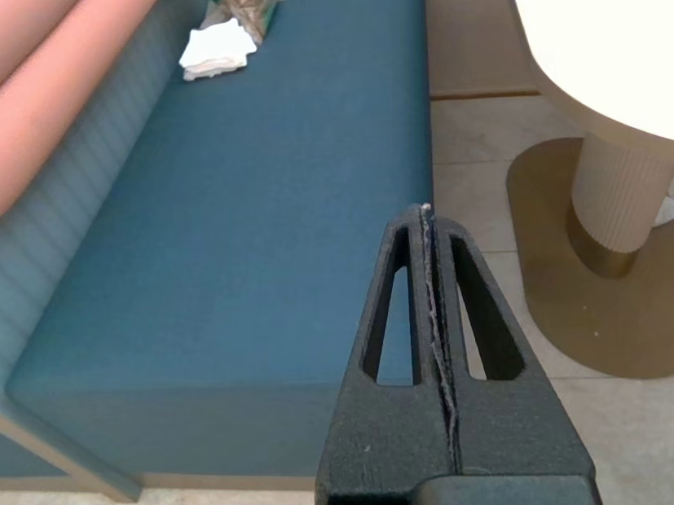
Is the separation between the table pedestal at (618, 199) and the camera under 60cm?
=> nope
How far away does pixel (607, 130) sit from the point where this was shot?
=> around 37.2cm
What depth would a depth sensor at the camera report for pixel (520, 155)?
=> around 147.7cm
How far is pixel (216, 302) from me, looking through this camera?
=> around 67.9cm
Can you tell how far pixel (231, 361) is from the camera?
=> around 61.9cm
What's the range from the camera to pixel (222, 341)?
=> around 63.8cm
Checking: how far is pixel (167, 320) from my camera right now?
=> around 67.1cm
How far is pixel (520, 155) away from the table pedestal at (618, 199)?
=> around 48.9cm
